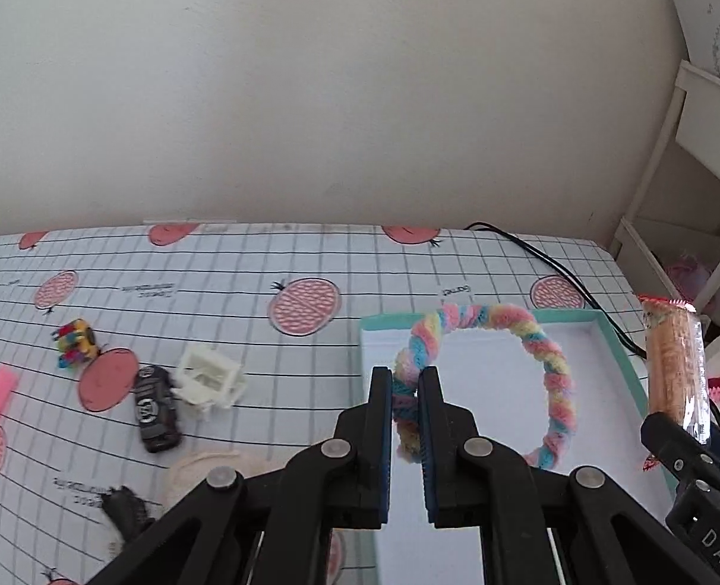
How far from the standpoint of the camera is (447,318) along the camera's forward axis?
11.9cm

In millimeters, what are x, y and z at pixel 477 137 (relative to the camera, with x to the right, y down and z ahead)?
(136, -184, 389)

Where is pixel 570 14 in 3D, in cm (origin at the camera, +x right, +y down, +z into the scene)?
(21.6, -30.1, 25.8)

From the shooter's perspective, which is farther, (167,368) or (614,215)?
(614,215)

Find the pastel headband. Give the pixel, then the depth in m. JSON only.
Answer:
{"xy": [555, 380], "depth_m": 0.098}

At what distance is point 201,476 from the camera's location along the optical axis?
21.6cm

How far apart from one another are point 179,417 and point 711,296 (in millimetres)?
628

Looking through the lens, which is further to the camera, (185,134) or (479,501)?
(185,134)

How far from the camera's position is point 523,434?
240mm

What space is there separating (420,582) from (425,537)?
3.2 cm

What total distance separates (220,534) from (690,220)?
64.0 cm

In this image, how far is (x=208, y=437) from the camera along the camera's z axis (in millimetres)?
237

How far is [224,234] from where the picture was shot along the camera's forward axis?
0.39 metres

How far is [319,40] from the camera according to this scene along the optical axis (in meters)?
0.33

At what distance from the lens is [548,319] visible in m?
0.30

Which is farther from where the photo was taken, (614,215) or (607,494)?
(614,215)

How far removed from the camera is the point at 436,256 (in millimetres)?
380

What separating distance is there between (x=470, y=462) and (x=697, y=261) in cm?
64.5
